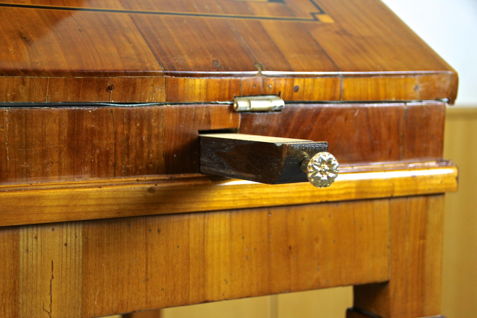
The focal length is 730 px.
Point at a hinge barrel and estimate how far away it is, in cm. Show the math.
Position in the image: (258, 103)
Edge pixels: (233, 104), (284, 103)
Size in the image = sqrt((284 - 233)**2 + (104 - 103)**2) = 51 px
True size ~ 4.4 cm
Distance from the camera = focal length * true size / size in the image = 730 * 4.4 / 51 = 63.0 cm
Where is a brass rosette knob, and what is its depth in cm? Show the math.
Position in the image: (321, 169)
Edge pixels: (302, 162), (337, 175)
Size in the image = sqrt((337 - 302)**2 + (175 - 162)**2) = 37 px
True size ~ 2.7 cm
Distance from the camera = focal length * true size / size in the image = 730 * 2.7 / 37 = 53.3 cm
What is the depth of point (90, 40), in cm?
60.8
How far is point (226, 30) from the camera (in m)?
0.67
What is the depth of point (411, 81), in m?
0.69
